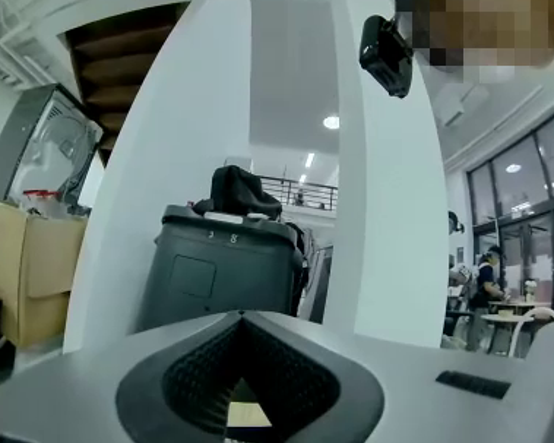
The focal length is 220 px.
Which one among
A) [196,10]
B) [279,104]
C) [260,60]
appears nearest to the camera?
[196,10]

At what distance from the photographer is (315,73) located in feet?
13.77

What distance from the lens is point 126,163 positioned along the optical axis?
70.4 cm

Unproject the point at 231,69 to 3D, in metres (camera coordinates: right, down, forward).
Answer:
(-0.402, -1.498, 1.852)

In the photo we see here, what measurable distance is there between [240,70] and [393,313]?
107.41 inches

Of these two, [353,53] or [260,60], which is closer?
[353,53]

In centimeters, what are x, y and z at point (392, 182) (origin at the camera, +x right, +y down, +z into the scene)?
(25.8, -8.4, 47.1)

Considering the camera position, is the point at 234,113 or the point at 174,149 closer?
the point at 174,149

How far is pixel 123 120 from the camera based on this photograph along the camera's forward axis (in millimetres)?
1799

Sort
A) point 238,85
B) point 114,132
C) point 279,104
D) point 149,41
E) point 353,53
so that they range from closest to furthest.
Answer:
point 353,53, point 149,41, point 114,132, point 238,85, point 279,104

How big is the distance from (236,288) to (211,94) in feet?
4.72

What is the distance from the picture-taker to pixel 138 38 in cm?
123.0

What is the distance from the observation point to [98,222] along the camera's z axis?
25.53 inches

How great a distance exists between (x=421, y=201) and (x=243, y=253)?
1.802 ft

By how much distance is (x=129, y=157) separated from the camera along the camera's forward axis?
71.1cm

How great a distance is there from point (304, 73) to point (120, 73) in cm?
389.2

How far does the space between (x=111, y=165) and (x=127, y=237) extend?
0.995 feet

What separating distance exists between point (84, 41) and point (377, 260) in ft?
8.69

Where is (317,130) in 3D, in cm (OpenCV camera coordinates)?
(119.1, -250.9, 590.9)

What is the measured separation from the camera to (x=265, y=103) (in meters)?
5.10

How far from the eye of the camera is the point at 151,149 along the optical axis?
0.85 m

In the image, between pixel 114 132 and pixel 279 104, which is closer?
pixel 114 132

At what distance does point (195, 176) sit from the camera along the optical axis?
1.43 meters
